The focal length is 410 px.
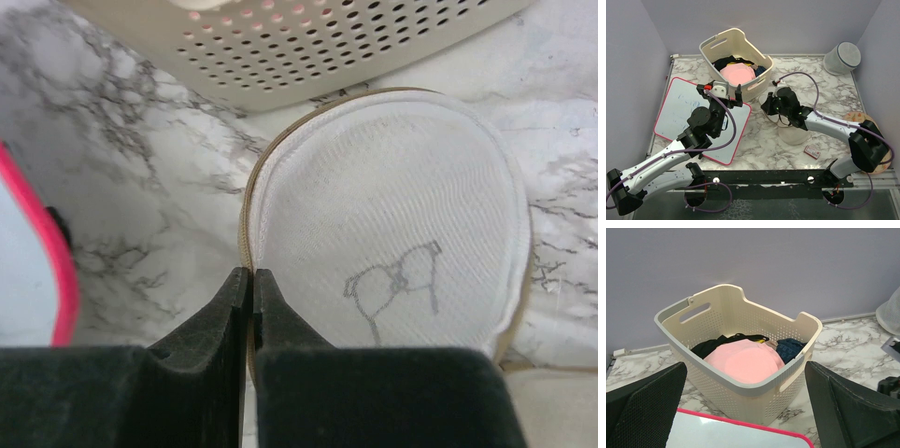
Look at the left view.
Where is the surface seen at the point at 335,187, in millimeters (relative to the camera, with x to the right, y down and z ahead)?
(15, -15, 175)

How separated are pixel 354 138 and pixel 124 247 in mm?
230

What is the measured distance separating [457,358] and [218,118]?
0.297 metres

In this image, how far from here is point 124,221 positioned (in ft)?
1.069

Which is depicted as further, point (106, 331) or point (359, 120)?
point (106, 331)

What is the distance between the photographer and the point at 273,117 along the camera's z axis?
0.291m

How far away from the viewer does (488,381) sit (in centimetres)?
3.4

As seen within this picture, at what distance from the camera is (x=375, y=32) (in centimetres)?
21.0

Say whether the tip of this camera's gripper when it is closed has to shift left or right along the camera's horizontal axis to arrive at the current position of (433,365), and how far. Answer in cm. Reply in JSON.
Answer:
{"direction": "right", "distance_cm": 2.9}

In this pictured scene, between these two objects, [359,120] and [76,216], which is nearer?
[359,120]

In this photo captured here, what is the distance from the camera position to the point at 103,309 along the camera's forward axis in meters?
0.321

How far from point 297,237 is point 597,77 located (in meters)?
0.192

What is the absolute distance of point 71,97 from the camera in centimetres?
36.7

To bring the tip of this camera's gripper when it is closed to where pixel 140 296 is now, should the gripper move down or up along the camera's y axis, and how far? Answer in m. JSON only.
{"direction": "down", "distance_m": 0.038}

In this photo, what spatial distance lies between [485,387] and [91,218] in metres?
0.363

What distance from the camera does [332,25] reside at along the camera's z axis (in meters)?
0.197

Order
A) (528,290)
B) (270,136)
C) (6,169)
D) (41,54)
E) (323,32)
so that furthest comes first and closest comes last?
(41,54)
(270,136)
(528,290)
(323,32)
(6,169)

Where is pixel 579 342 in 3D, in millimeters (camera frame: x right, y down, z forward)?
(143, 61, 216)

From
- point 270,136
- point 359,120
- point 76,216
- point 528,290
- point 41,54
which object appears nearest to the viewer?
point 359,120

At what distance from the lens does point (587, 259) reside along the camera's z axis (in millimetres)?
219

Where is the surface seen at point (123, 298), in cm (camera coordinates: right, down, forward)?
(-14.1, 6.0, 31.6)

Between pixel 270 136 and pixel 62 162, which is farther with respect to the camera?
pixel 62 162

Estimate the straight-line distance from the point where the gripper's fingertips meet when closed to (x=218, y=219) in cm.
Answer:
15.6

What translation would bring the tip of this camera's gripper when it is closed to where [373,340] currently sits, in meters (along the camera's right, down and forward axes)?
(0.051, 0.034, 0.039)

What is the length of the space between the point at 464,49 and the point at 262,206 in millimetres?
178

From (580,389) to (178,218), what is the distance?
26.9 cm

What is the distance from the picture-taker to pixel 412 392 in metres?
0.033
